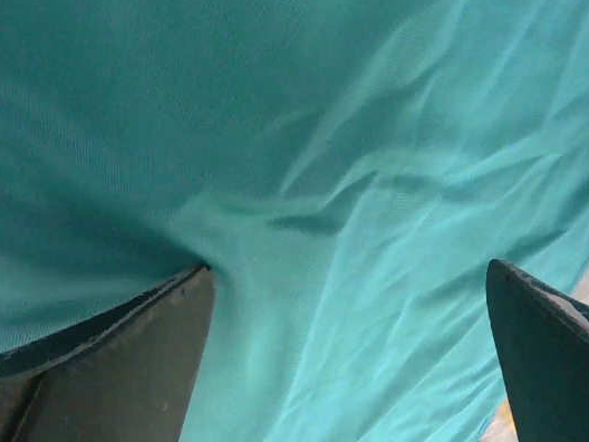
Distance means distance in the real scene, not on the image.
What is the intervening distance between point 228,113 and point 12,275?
6.7cm

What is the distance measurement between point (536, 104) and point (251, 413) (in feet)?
0.59

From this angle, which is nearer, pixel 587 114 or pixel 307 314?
pixel 307 314

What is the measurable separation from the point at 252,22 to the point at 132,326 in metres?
0.08

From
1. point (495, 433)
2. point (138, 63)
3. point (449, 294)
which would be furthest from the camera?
point (495, 433)

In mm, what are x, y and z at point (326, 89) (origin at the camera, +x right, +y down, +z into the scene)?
(10, -39, 142)

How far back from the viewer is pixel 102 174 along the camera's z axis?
125 mm

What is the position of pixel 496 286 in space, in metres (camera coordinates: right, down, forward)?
(0.057, 0.019, 0.131)

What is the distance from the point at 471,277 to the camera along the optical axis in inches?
9.60

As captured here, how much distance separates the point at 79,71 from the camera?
110 mm

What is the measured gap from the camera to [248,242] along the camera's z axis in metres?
0.16

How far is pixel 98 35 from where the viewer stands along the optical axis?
108 mm

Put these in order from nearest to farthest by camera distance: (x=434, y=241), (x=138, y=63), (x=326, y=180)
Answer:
(x=138, y=63) → (x=326, y=180) → (x=434, y=241)

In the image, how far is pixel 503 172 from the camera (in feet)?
0.69

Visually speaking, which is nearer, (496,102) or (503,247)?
(496,102)

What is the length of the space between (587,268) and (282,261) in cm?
26.6

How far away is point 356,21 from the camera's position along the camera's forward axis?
0.443ft

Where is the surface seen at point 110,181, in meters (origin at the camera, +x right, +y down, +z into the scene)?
(-0.045, -0.010, 0.127)

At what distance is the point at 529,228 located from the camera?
248 millimetres

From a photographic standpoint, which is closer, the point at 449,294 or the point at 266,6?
the point at 266,6

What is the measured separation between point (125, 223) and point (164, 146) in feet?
0.08

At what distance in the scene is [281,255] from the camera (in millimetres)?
169

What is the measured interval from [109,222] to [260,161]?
4.4 centimetres
